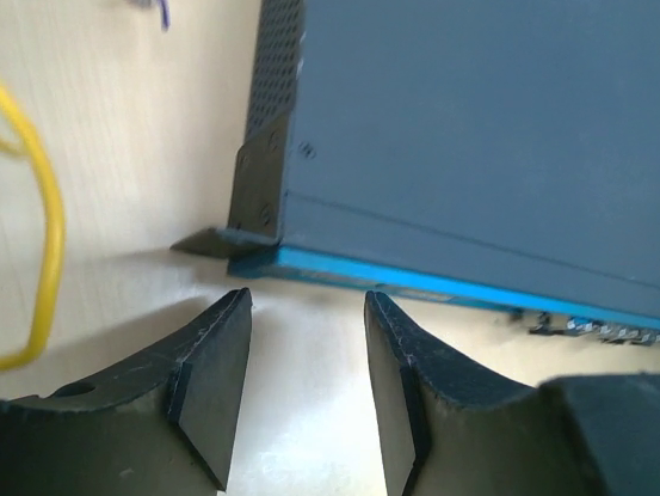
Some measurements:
[request] Is it the spot at pixel (633, 83) or the spot at pixel (210, 210) that's farther from the camera?
[reply] The spot at pixel (633, 83).
[request] Tell me if the spot at pixel (612, 448) is farther away than the spot at pixel (568, 114). Reply YES or NO.
[reply] NO.
[request] Say the depth of the spot at pixel (197, 465).
[reply] 9.2 centimetres.
[request] what is distance of the spot at pixel (123, 103) to the camera
[reply] 15.4 centimetres.
[request] Distance between the spot at pixel (291, 378) and the spot at pixel (633, 83) please
[reply] 23.9 centimetres.
[request] Any idea how far the spot at pixel (197, 465) is from the spot at pixel (123, 103)?
[reply] 11.8 centimetres.
[request] Depth reading at the spot at pixel (291, 378)?
[reply] 17.3 centimetres.
